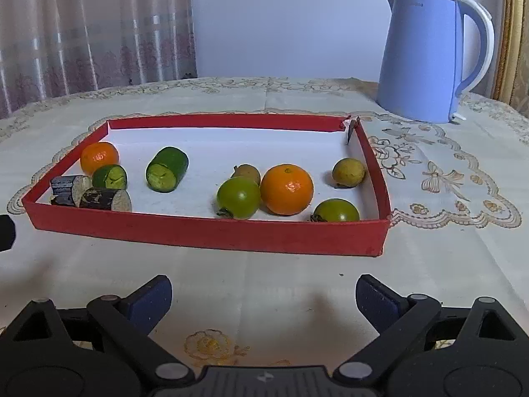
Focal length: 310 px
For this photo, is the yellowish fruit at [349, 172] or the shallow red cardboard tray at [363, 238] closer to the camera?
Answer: the shallow red cardboard tray
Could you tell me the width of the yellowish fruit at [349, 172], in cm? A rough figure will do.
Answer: 3 cm
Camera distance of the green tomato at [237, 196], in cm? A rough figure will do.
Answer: 24 cm
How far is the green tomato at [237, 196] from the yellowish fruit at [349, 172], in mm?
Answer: 105 mm
